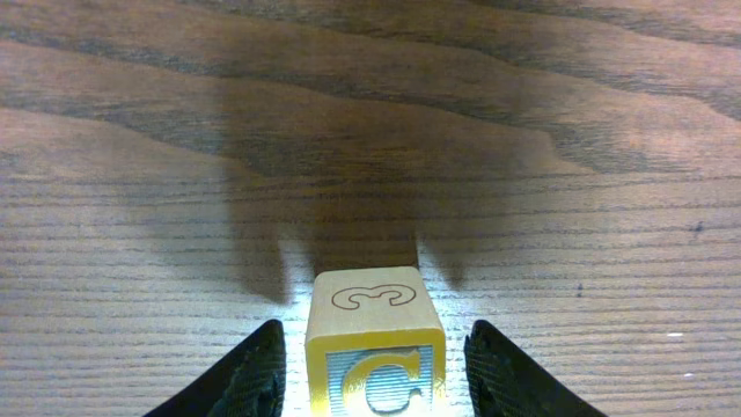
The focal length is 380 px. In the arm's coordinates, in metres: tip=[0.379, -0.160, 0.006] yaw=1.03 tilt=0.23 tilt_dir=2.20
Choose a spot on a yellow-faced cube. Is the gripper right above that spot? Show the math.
Yellow-faced cube: at (374, 334)
Spot straight below the gripper: (369, 341)
Error right in the picture ~ -0.001 m
Error up in the picture ~ 0.013 m
Picture right, in the arm's axes = (cos(yaw), sin(yaw)) = (cos(1.03), sin(1.03)) = (0.515, 0.857)
Picture up, in the arm's axes = (-sin(yaw), cos(yaw)) = (-0.857, 0.515)
Move = error right * picture right + error up * picture up = -0.001 * (0.515, 0.857) + 0.013 * (-0.857, 0.515) = (-0.012, 0.006) m
New position = tip + move = (0.379, -0.160) + (-0.012, 0.006) = (0.367, -0.154) m
Length of the move = sqrt((-0.012)**2 + 0.006**2) = 0.013 m
Lined up (within 0.02 m)? 0.013 < 0.02, so yes
